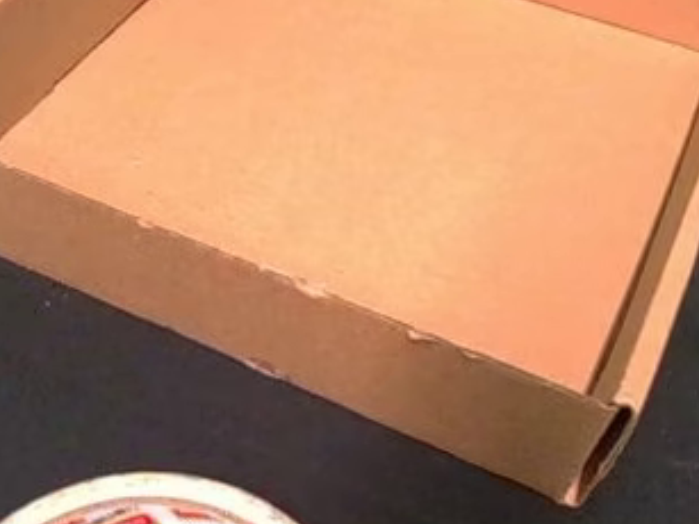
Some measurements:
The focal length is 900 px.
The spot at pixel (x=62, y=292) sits 23.6 centimeters from the camera.
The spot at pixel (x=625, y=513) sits 20.4 centimeters from the camera.
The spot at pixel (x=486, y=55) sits 32.1 centimeters from the camera.
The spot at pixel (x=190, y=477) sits 20.0 centimeters from the camera.
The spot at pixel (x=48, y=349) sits 22.3 centimeters from the camera.
